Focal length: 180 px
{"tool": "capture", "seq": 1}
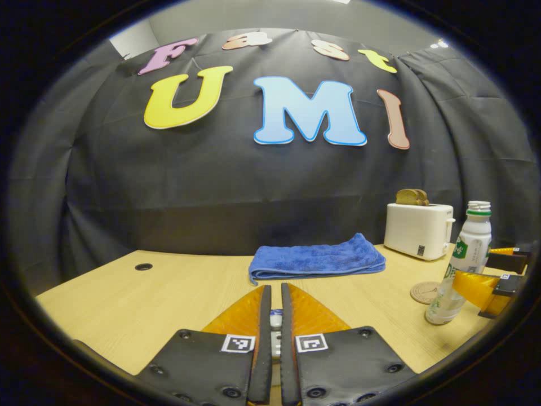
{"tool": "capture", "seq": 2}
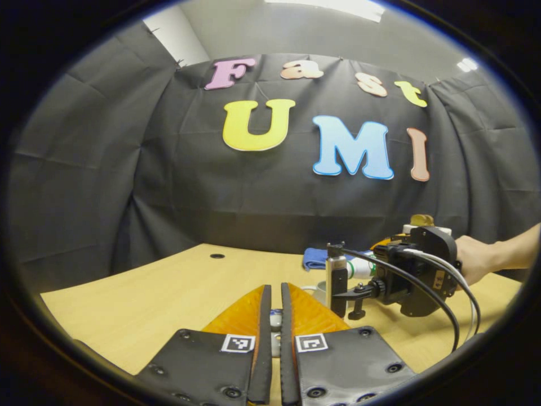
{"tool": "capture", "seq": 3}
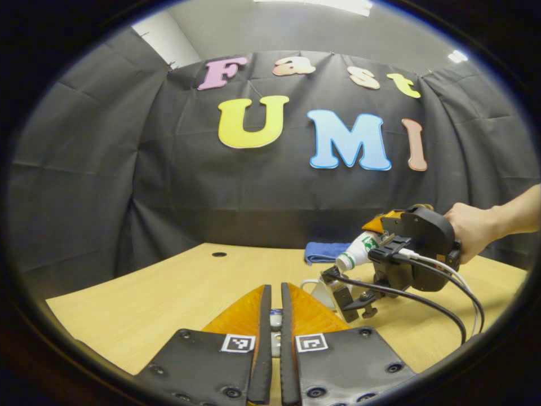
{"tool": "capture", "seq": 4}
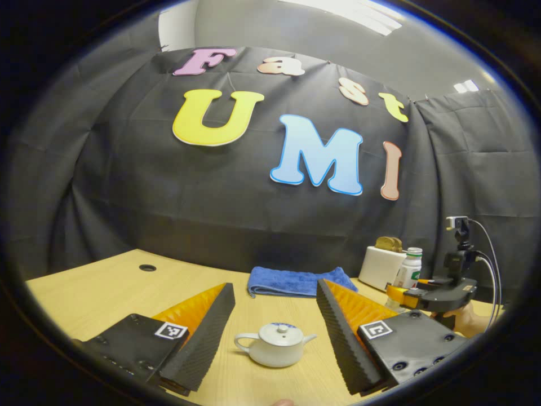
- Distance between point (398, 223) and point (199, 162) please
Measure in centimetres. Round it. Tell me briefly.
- The distance of point (398, 223) from point (199, 162) is about 92 centimeters.
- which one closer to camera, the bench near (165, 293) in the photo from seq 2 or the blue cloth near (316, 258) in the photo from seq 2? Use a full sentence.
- Between the bench near (165, 293) in the photo from seq 2 and the blue cloth near (316, 258) in the photo from seq 2, the one more in the foreground is the bench.
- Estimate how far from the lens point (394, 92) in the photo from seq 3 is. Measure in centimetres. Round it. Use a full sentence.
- From the look of it, point (394, 92) in the photo from seq 3 is 69 centimeters from the camera.
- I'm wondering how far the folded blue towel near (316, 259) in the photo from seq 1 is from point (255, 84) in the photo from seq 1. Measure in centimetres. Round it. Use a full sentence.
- A string stretched from point (255, 84) in the photo from seq 1 to the folded blue towel near (316, 259) in the photo from seq 1 would measure 68 centimeters.
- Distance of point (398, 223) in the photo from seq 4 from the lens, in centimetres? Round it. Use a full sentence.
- The depth of point (398, 223) in the photo from seq 4 is 71 centimeters.
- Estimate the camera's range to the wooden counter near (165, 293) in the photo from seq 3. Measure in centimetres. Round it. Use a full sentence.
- The wooden counter near (165, 293) in the photo from seq 3 lies at roughly 32 centimeters from the camera.
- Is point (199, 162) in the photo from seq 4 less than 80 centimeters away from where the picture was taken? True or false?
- true
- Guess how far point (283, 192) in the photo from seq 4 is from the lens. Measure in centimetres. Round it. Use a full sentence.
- The range from the camera to point (283, 192) in the photo from seq 4 is 63 centimeters.
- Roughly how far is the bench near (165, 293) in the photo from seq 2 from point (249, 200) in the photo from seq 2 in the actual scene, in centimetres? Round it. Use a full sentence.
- The Euclidean distance from the bench near (165, 293) in the photo from seq 2 to point (249, 200) in the photo from seq 2 measures 54 centimeters.
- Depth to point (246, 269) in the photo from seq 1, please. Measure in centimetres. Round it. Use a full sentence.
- From the look of it, point (246, 269) in the photo from seq 1 is 45 centimeters from the camera.
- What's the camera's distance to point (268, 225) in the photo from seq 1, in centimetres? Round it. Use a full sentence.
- The z-distance from the camera to point (268, 225) in the photo from seq 1 is 54 centimeters.
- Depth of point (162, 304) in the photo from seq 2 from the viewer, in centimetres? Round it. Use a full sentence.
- From the lens, point (162, 304) in the photo from seq 2 is about 27 centimeters away.
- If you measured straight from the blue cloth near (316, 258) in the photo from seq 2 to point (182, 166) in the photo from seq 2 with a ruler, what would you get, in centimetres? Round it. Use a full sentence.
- Measured in 3D, the distance from the blue cloth near (316, 258) in the photo from seq 2 to point (182, 166) in the photo from seq 2 is 76 centimeters.
